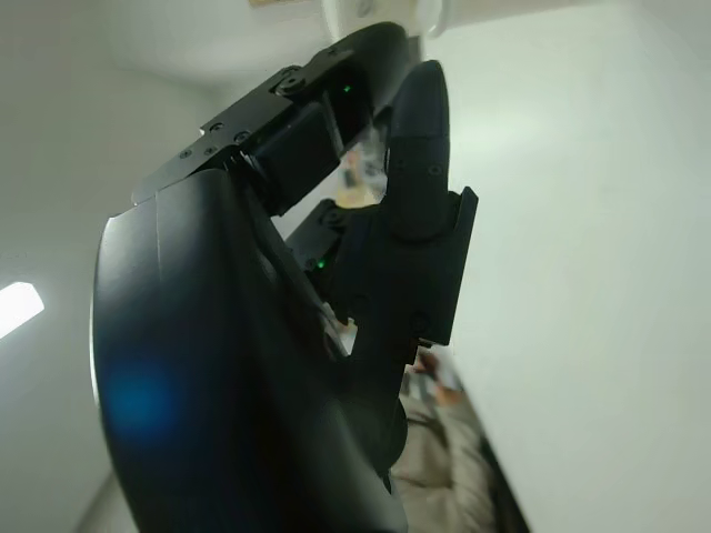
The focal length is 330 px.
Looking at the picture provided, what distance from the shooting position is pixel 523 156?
299 millimetres

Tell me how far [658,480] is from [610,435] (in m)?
0.046

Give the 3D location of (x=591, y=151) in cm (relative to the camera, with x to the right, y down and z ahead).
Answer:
(16.3, -7.1, 21.9)

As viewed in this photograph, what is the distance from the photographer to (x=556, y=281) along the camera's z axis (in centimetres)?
29.1

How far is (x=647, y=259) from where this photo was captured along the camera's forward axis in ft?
0.637

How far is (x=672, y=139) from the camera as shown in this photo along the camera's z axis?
0.162 m

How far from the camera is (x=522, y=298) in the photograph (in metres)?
0.357

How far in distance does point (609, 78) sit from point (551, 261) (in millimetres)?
151

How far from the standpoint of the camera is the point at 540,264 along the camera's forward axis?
1.020 ft

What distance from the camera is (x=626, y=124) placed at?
7.43 inches

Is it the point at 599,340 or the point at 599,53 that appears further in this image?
the point at 599,340

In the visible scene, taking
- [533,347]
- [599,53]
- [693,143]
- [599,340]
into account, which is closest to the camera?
[693,143]

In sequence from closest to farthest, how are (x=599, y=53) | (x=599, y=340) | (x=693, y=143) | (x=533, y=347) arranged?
(x=693, y=143)
(x=599, y=53)
(x=599, y=340)
(x=533, y=347)

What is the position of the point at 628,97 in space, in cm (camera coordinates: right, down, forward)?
(15.8, -9.1, 18.2)

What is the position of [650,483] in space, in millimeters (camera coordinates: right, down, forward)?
(215, 159, 224)

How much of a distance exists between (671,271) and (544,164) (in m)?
0.127

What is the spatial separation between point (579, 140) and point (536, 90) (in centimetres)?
6.5

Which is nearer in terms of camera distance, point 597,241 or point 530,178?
point 597,241

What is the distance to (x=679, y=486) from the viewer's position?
19.7cm

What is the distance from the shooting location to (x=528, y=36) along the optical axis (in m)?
0.258

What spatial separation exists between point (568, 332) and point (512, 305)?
3.80 inches

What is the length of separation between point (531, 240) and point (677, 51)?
18.8cm
